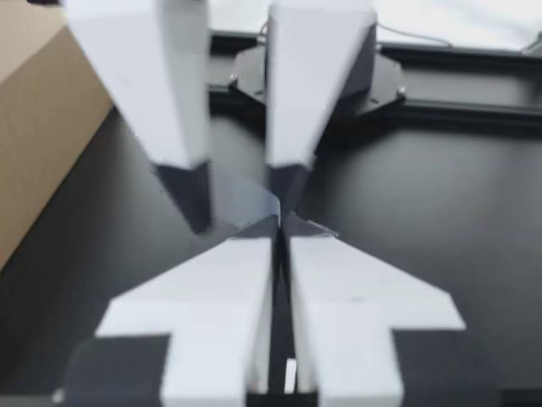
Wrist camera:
- From where this photo was taken, how far away is the spot at (135, 195), in cm? Answer in JSON.
- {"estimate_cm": 47.1}
- From where this photo was taken, how far away is the box at (35, 126), in cm? Answer in JSON.
- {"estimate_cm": 42.5}
- From where this photo was taken, how far away is the spot at (179, 256), in cm? Answer in JSON.
- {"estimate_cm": 41.4}
